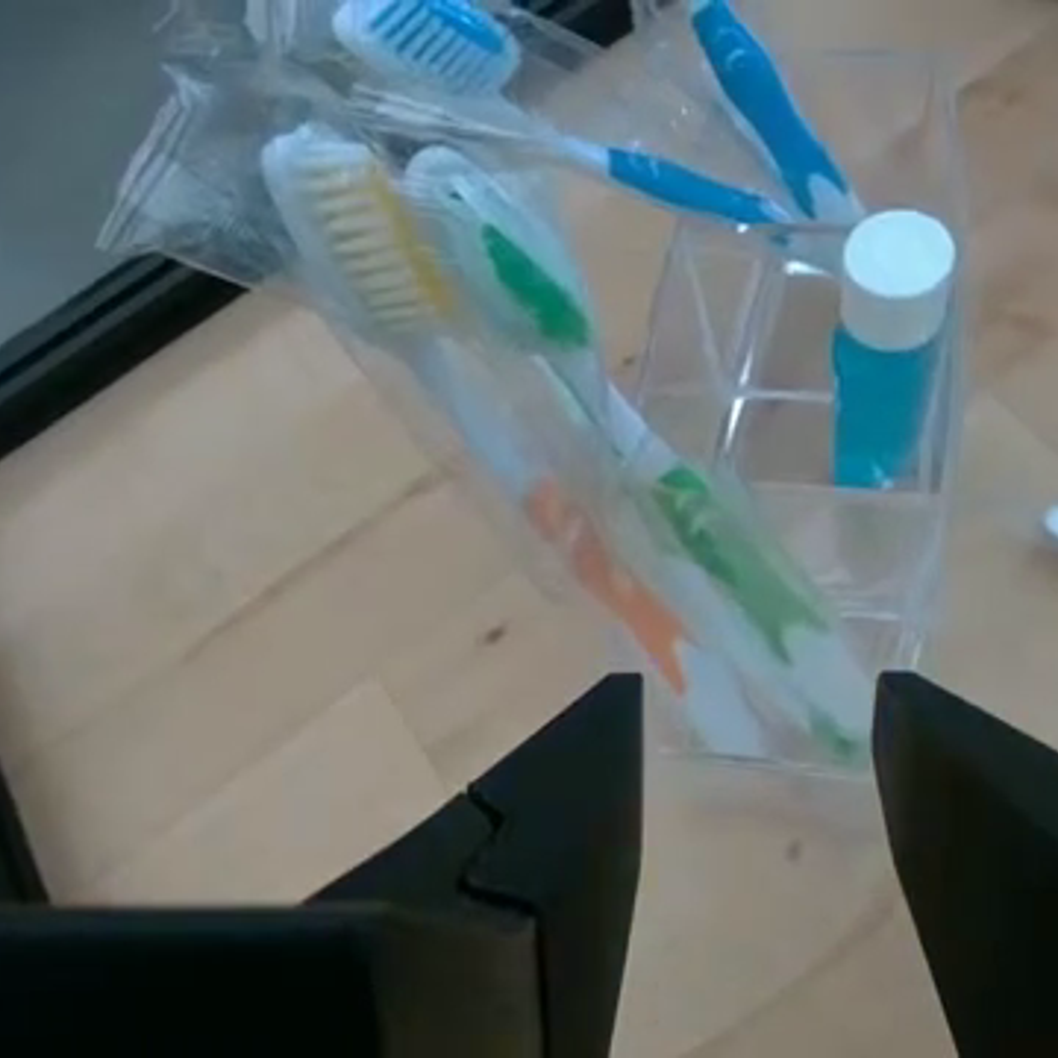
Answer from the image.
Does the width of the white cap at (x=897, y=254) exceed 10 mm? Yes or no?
yes

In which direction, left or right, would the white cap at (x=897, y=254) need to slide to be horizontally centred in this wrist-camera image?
left

